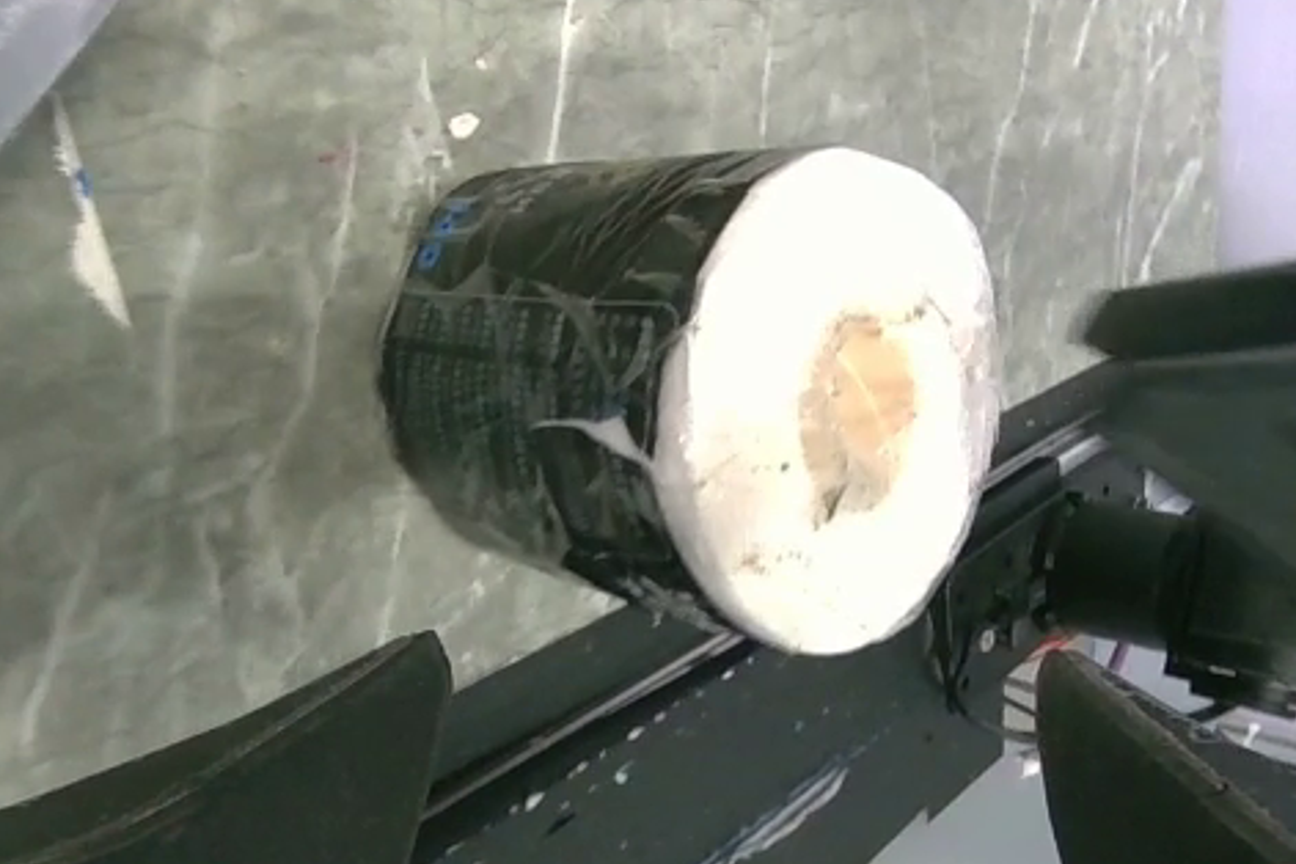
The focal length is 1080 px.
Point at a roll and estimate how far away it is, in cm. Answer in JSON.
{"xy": [692, 386], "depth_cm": 18.0}
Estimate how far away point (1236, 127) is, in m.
0.656
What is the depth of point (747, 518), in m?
0.192
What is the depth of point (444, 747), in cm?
27.7
